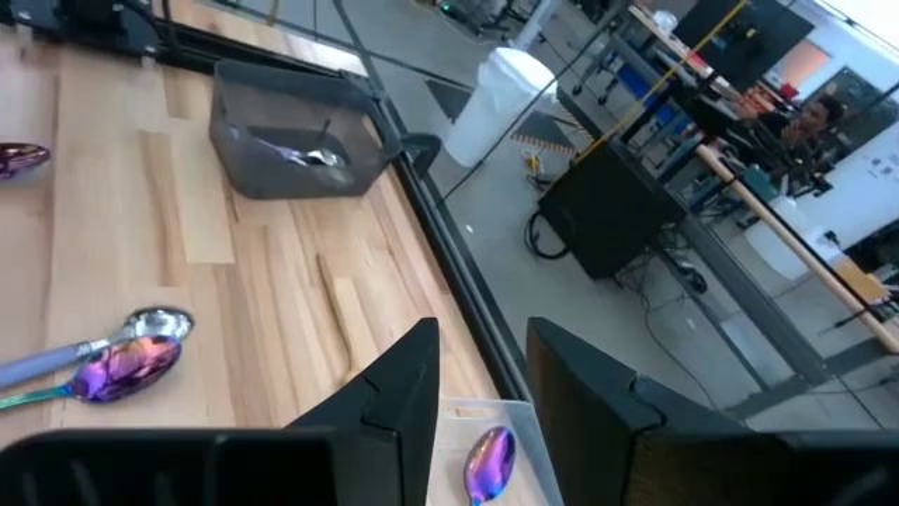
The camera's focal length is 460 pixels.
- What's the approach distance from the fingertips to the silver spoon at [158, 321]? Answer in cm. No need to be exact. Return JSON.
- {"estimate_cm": 22}
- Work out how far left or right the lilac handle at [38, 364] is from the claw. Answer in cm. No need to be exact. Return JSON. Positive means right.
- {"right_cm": -28}
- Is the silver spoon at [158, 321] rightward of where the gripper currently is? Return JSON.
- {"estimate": false}
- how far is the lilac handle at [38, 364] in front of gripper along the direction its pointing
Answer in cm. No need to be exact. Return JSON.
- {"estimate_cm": 16}
